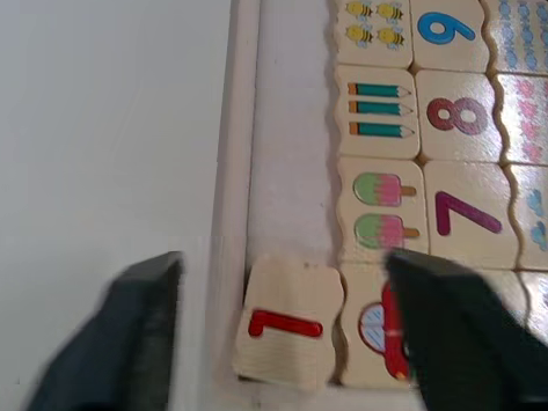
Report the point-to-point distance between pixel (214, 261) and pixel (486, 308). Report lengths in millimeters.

84 mm

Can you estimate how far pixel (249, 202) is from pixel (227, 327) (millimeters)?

39 mm

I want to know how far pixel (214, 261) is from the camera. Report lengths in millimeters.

138 mm

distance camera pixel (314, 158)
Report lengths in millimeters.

152 mm

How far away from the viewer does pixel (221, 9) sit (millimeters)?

171 mm

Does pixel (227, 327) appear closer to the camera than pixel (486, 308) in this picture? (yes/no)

No

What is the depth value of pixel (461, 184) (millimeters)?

152 mm

